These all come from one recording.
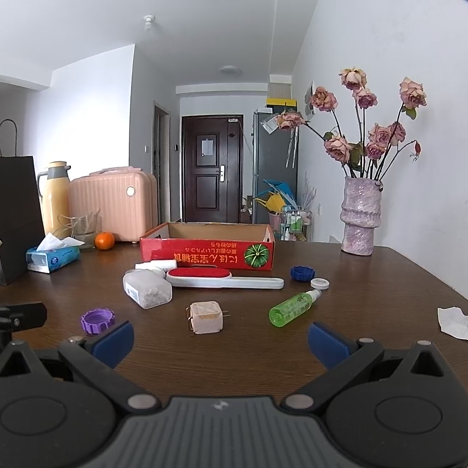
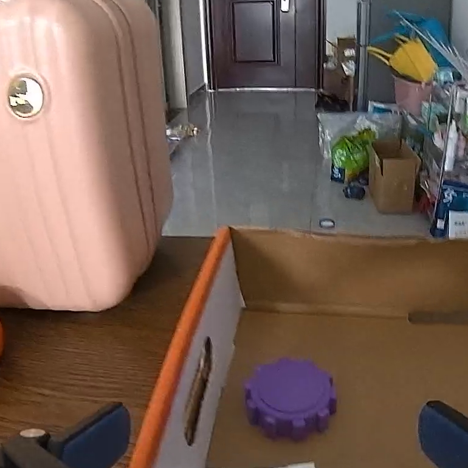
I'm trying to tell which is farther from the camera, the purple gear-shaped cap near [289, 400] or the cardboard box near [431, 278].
cardboard box

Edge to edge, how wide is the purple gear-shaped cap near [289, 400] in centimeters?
5.2

